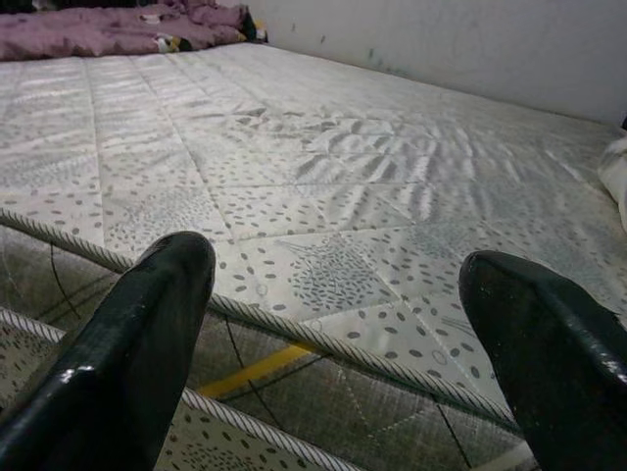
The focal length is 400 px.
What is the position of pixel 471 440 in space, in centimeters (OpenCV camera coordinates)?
(8.8, 11.6, 22.4)

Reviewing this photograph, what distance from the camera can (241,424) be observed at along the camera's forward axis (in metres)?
0.251

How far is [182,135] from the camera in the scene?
0.511m

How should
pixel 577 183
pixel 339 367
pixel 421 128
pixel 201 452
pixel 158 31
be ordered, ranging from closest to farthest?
pixel 339 367, pixel 201 452, pixel 577 183, pixel 421 128, pixel 158 31

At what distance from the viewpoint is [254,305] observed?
0.866 ft

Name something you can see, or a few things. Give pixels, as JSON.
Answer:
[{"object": "purple blanket", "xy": [109, 26]}, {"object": "pale wall", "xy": [470, 39]}]

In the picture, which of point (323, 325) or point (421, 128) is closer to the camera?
point (323, 325)

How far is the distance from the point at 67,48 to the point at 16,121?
415mm

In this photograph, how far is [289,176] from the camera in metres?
0.458

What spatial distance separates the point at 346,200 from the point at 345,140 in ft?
0.709

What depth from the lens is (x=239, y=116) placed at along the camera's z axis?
2.062 feet

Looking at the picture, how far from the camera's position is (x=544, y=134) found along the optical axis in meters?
0.940

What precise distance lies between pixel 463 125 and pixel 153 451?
927 mm

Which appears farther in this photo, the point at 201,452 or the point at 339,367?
the point at 201,452

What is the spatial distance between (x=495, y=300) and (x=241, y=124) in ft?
1.843

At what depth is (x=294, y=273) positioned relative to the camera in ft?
0.978

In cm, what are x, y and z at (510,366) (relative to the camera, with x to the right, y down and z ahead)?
(3.9, 2.7, 8.0)

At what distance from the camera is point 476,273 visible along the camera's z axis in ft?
0.309
